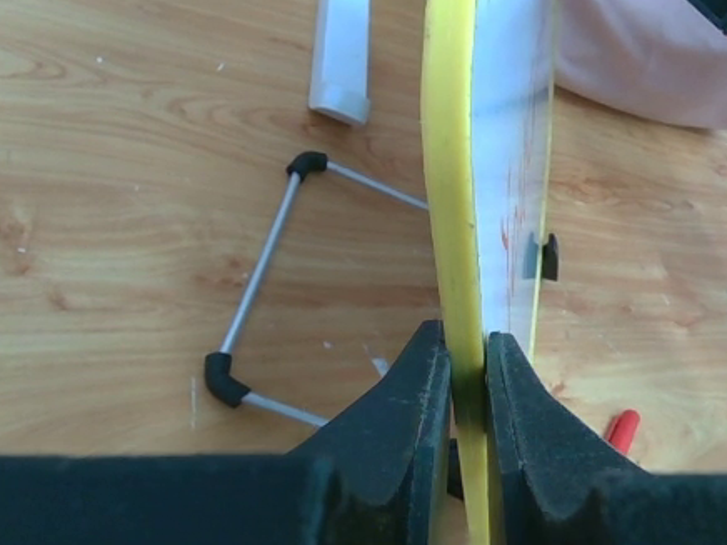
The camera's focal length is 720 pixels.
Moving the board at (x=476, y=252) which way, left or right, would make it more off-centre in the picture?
Right
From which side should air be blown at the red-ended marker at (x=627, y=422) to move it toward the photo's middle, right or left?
Right
